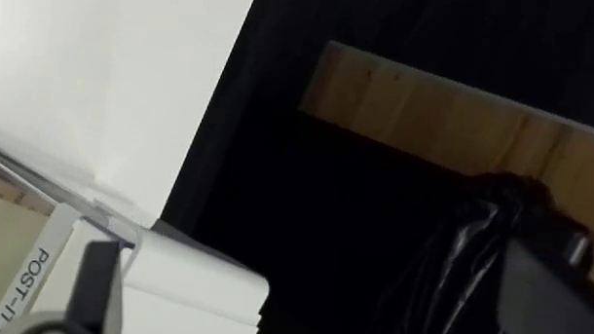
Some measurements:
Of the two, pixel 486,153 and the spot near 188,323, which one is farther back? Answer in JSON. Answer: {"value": "pixel 486,153"}
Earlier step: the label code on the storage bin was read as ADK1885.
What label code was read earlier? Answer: ADK1885
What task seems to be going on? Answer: Sorting or packing household items
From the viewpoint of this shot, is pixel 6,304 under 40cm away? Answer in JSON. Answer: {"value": true}
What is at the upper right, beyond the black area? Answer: It is a wooden surface with a visible grain.
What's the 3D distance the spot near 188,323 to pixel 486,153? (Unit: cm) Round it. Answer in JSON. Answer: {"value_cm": 150}
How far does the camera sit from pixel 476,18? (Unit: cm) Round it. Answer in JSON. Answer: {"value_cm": 242}
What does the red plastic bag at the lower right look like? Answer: The plastic at the lower right is black, not red, and looks shiny and crumpled.
